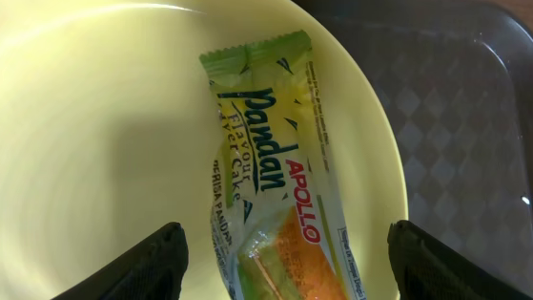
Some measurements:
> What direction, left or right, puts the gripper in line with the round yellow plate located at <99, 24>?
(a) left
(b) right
(a)
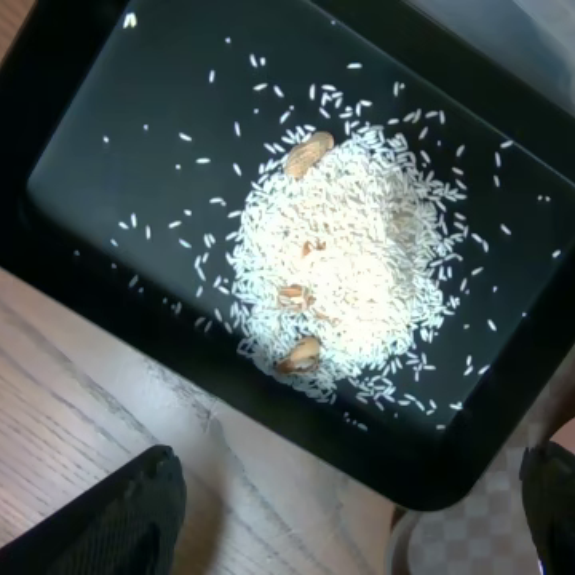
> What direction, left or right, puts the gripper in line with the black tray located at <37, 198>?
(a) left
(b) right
(a)
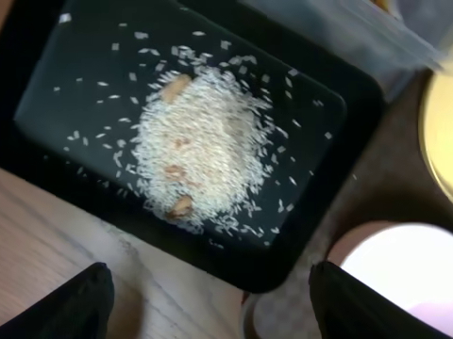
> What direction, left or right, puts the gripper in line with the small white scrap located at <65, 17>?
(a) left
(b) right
(a)
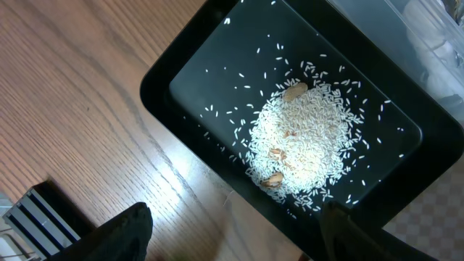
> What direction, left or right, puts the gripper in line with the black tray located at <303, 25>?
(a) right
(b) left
(a)
